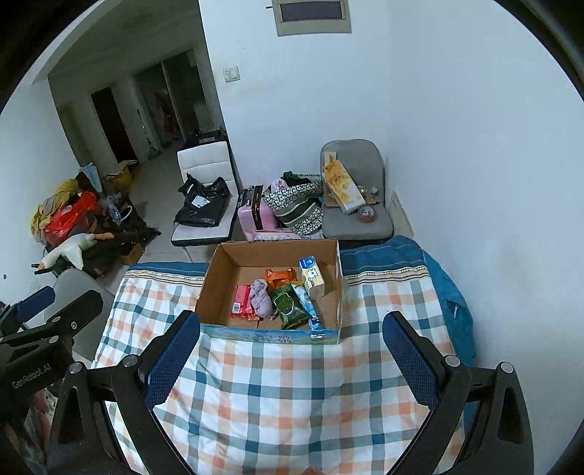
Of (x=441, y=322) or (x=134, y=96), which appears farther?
(x=134, y=96)

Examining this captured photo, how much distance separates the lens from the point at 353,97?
1.049m

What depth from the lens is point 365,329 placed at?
516mm

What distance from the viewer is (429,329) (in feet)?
1.600

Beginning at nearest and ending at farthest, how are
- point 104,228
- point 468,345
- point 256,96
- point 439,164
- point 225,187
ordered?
point 468,345
point 439,164
point 256,96
point 225,187
point 104,228

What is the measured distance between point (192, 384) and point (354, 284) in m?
0.522

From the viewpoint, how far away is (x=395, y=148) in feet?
3.580

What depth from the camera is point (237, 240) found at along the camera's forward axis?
153.0cm

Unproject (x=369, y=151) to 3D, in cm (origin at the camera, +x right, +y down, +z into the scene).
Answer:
(49.2, -60.8, 126.2)

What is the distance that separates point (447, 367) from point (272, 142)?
146.6 cm

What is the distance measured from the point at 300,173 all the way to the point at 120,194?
2143 mm

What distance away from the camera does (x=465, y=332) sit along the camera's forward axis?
1.454ft

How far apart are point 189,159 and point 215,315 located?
1244mm

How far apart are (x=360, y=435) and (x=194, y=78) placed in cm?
505.2

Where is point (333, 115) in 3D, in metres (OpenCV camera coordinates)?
(0.253, -0.785, 1.155)

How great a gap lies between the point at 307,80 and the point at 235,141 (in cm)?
60.9

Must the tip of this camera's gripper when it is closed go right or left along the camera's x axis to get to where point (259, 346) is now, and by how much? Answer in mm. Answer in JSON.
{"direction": "left", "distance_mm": 80}

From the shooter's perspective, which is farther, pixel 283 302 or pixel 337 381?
pixel 283 302

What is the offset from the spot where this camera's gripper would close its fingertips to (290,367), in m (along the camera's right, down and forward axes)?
(-0.001, 0.252, 0.366)

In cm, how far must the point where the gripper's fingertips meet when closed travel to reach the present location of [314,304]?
48.8

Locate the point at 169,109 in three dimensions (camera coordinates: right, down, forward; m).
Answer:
(-2.716, -3.092, 3.797)

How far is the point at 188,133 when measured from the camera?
13.234 feet

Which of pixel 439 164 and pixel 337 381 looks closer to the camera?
pixel 337 381

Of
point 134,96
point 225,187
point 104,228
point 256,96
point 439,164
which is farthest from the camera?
point 134,96

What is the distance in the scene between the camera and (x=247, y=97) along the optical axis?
1.102 meters

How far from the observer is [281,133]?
1276mm

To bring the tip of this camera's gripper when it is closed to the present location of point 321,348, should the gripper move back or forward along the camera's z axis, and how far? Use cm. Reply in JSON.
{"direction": "forward", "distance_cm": 38.4}
